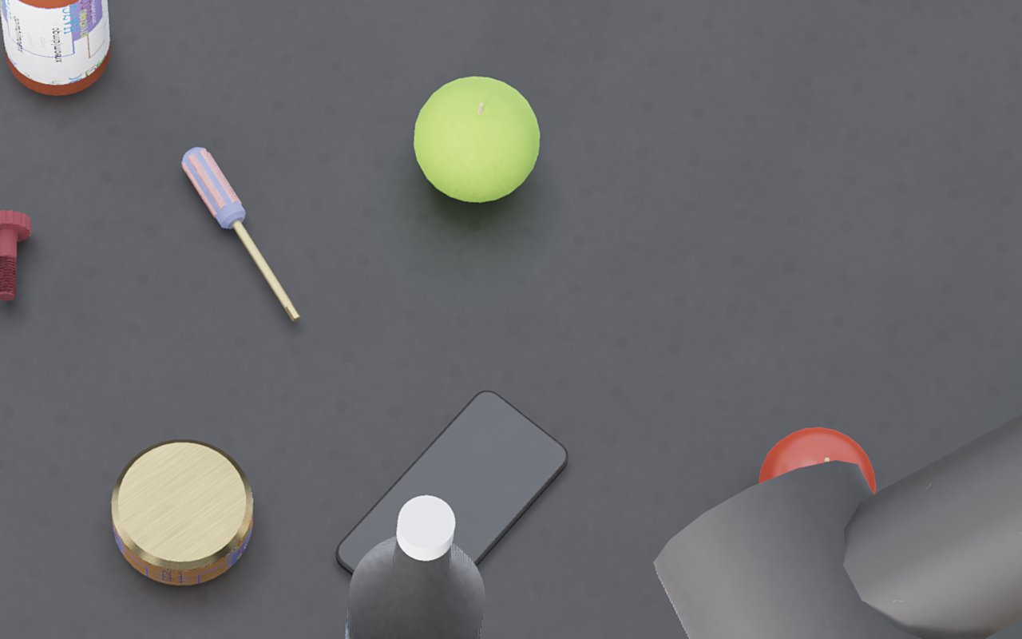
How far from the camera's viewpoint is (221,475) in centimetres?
222.1

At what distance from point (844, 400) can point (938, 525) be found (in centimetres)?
74.6

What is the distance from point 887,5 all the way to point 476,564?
0.486 meters

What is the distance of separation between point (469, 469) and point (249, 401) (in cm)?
14.4

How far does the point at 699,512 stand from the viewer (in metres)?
2.270

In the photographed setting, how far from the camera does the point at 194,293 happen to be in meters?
2.308

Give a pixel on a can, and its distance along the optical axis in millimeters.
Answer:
[182,512], 2210 millimeters

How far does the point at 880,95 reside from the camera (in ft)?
7.873

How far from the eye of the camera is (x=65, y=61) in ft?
7.612

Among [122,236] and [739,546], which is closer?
[739,546]

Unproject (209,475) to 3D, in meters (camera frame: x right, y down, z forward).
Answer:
(-0.182, 0.094, 2.221)

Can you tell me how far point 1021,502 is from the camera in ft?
5.088

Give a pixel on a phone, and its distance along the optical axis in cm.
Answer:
[471,477], 226.0 cm

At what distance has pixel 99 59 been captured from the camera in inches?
92.41

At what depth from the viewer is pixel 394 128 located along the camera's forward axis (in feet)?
7.761

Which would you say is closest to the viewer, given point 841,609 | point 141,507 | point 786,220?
point 841,609

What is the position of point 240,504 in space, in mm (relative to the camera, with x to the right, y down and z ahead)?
(-163, 112, 2214)

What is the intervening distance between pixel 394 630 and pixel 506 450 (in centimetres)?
28.3

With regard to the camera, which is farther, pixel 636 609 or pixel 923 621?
pixel 636 609
